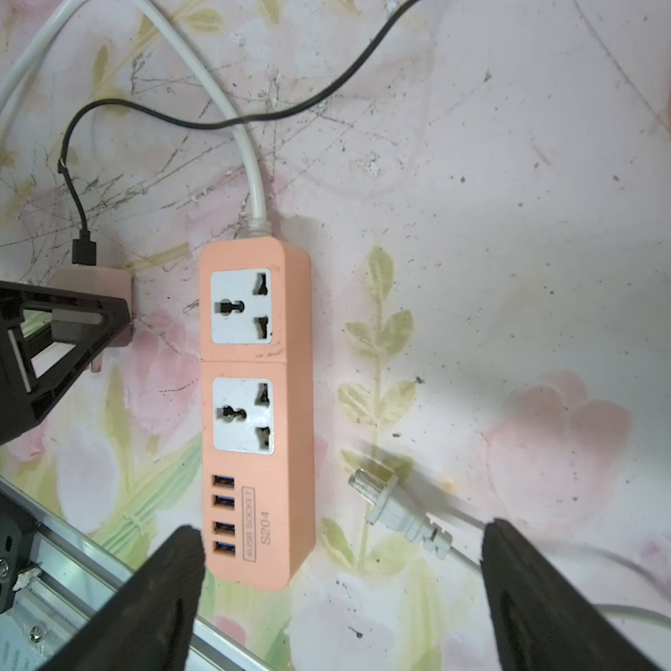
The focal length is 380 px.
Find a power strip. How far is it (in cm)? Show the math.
Location: (256, 271)
Opposite edges: (202, 414), (312, 412)
Size in pixels = √((312 − 202)² + (414 − 412)²) = 110 px
Real size ≈ 5.5 cm
Distance = focal length × real size ÷ size in pixels = 380 × 5.5 ÷ 110 = 19.0 cm
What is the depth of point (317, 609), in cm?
20.7
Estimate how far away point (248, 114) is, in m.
0.22
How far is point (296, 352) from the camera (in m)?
0.19
